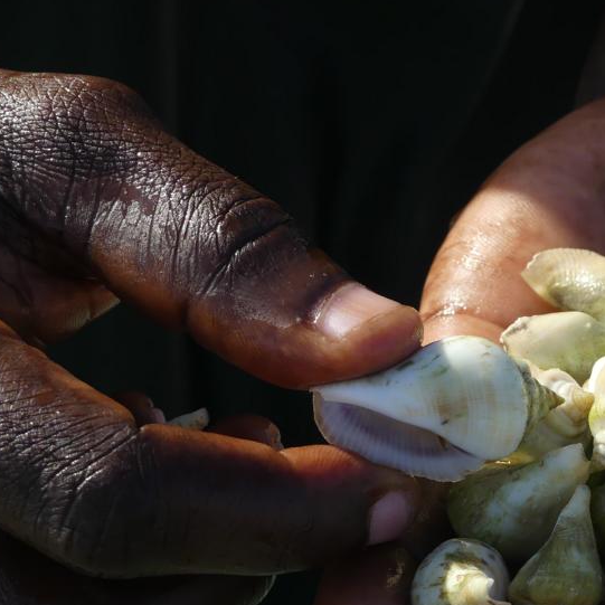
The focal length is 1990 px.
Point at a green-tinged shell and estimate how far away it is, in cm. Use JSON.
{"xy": [436, 408], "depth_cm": 30.9}
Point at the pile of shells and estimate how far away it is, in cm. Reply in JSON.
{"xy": [597, 446], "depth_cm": 32.9}
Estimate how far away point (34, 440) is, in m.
0.280
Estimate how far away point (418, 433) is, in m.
0.321
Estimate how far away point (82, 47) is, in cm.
38.0
